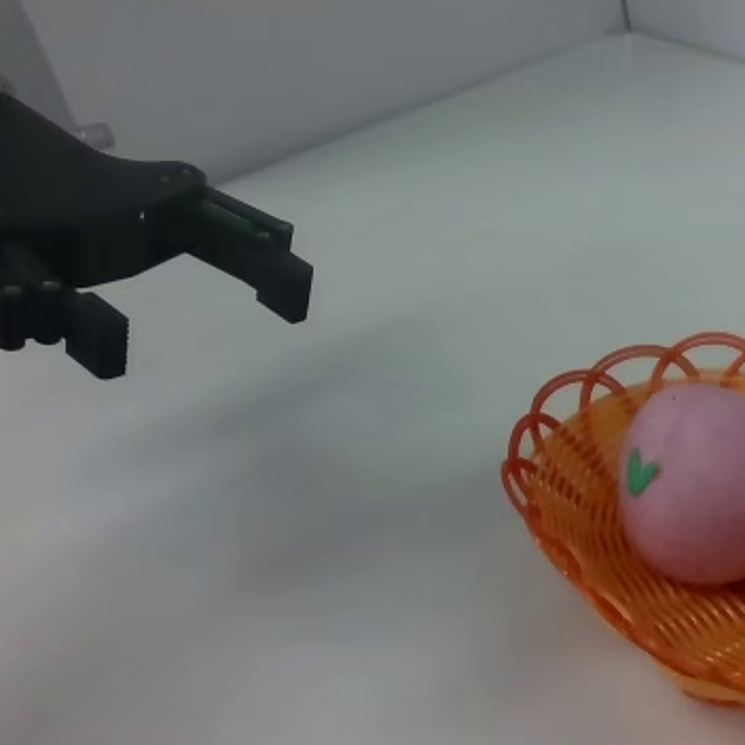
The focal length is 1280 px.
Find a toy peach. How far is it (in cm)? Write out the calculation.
Position in the image: (714, 481)
Edge pixels: (708, 585), (724, 387)
Apparent span = sqrt((724 - 708)^2 + (585 - 387)^2) = 199 px
Actual span: about 6.5 cm
Distance = focal length * actual span / apparent span = 1280 * 6.5 / 199 = 41.8 cm
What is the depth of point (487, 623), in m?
0.437
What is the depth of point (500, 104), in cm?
89.1
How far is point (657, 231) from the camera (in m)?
0.660
